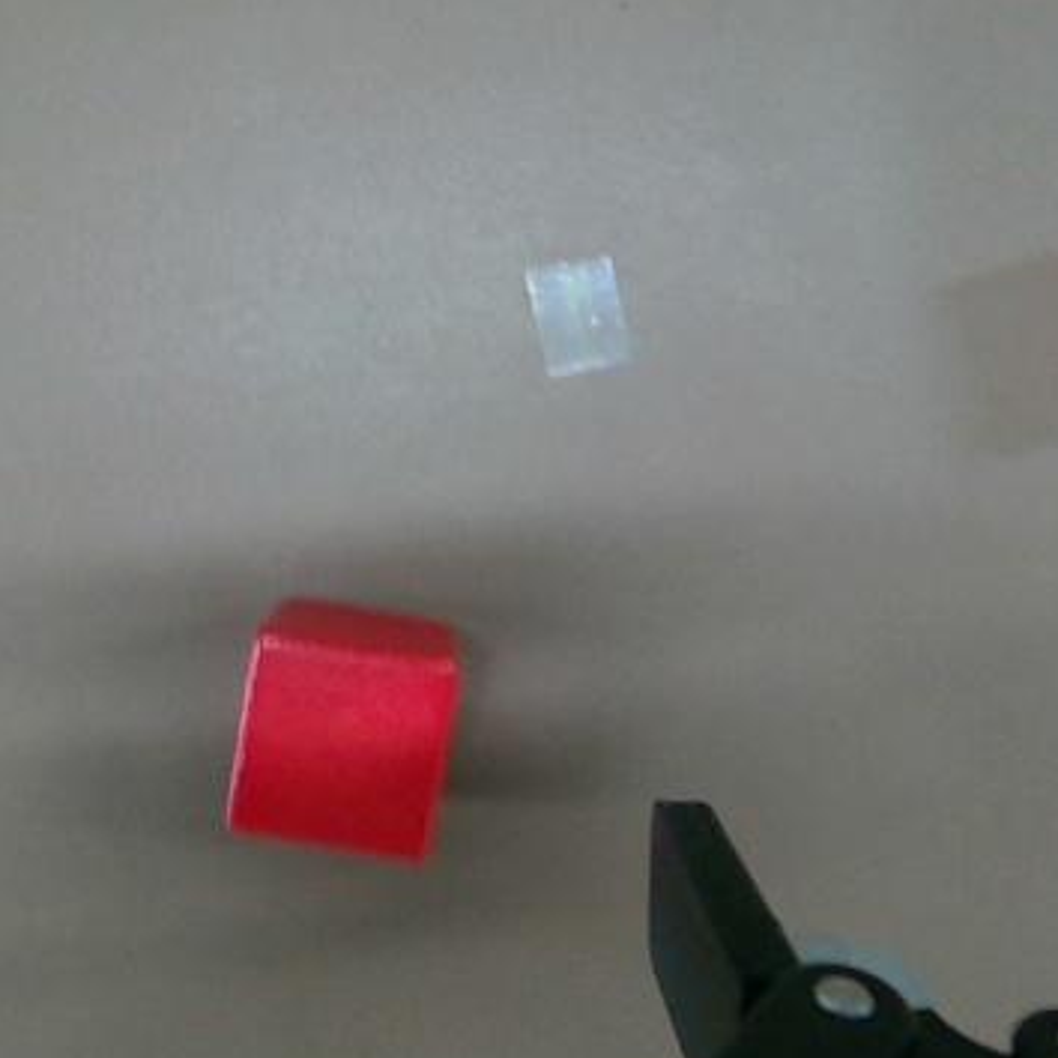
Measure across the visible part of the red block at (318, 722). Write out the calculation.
True size ≈ 4.9 cm
Edges: (244, 710), (447, 744)
Apparent size = sqrt((447 - 244)^2 + (744 - 710)^2) = 206 px
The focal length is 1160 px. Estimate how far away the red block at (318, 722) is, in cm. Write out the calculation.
Depth = focal length * true size / apparent size = 1160 * 4.9 / 206 = 27.6 cm
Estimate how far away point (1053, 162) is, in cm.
31.7
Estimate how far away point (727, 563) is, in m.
0.319
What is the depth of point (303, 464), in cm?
32.2
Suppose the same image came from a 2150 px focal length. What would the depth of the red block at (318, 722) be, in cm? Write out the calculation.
Depth = focal length * true size / apparent size = 2150 * 4.9 / 206 = 51.1 cm
